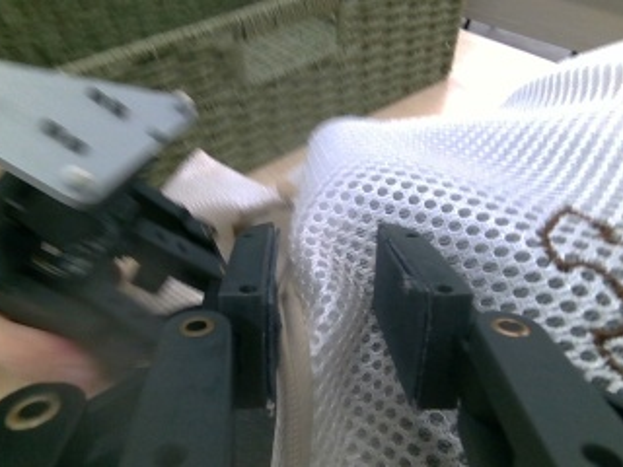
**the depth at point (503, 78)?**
42.7 centimeters

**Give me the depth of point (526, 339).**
6.8 centimeters

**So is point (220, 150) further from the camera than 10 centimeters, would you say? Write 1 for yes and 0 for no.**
1

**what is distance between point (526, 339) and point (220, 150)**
27.1 centimeters

